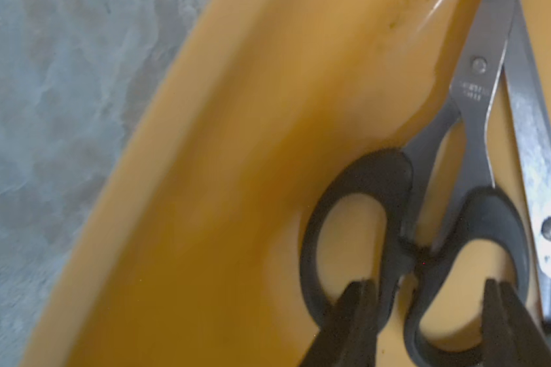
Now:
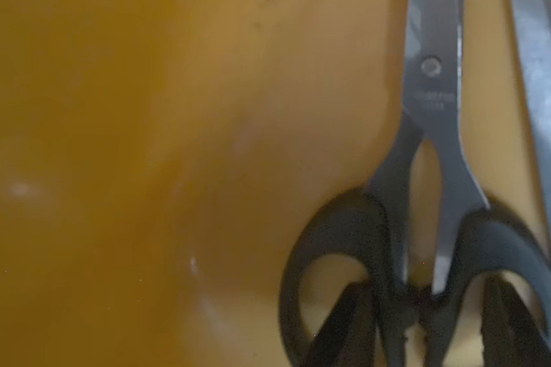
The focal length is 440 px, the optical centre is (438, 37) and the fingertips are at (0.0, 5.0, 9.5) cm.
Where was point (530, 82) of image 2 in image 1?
[515, 108]
